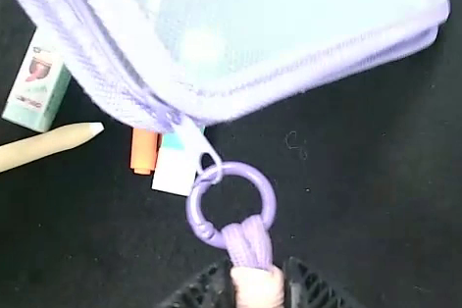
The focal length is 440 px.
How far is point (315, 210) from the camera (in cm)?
25.1
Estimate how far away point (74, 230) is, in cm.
22.9
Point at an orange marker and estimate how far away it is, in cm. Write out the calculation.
Position in the image: (143, 139)
Edges: (132, 150), (156, 153)
Span in pixels = √((156 - 132)² + (153 - 150)²) = 24 px
True span ≈ 1.2 cm
Distance = focal length × true span / span in pixels = 440 × 1.2 / 24 = 22.0 cm
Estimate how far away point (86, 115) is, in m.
0.23
